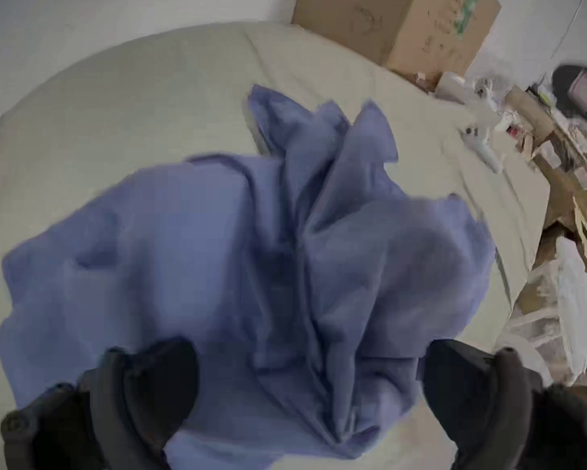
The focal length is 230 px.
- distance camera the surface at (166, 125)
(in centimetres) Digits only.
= 23.5
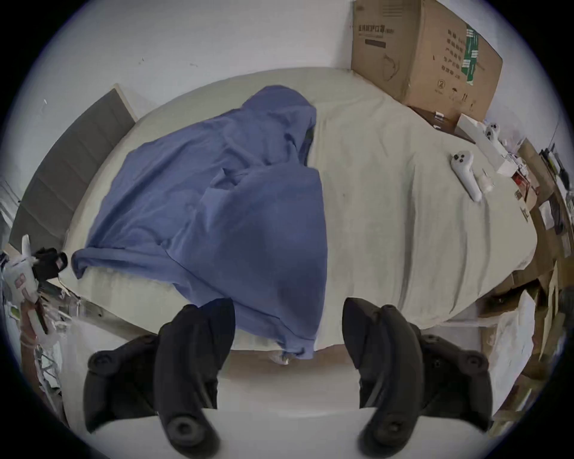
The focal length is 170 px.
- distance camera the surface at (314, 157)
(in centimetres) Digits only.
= 26.1
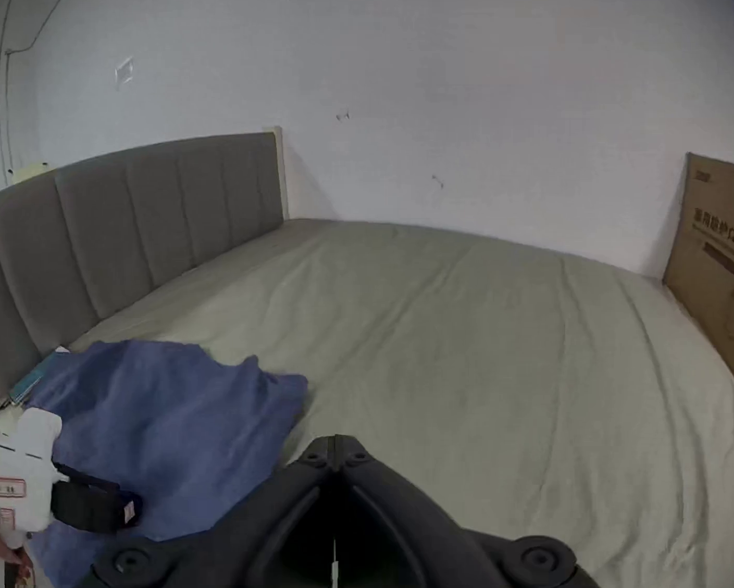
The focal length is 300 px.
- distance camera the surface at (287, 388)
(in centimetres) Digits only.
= 33.5
